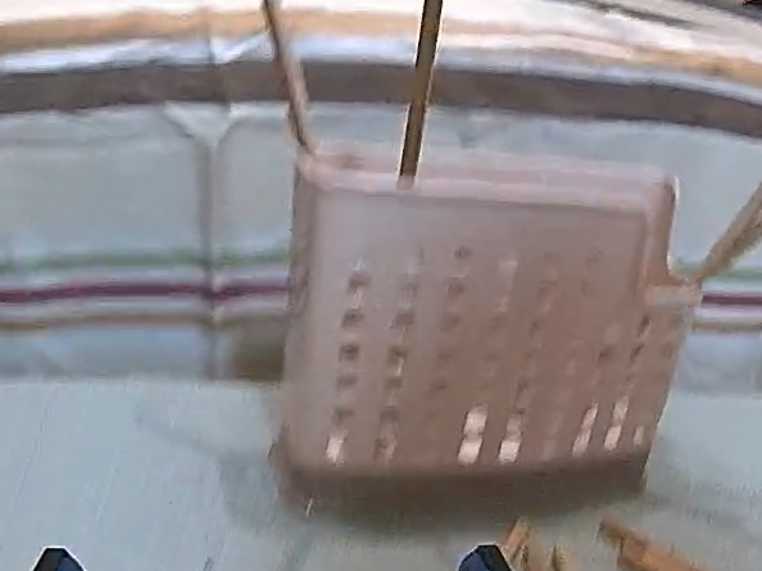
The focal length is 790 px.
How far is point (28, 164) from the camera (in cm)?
47.1
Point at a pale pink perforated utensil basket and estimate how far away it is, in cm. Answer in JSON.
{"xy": [489, 312], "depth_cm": 29.9}
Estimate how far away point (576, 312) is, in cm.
30.5
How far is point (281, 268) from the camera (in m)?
0.507
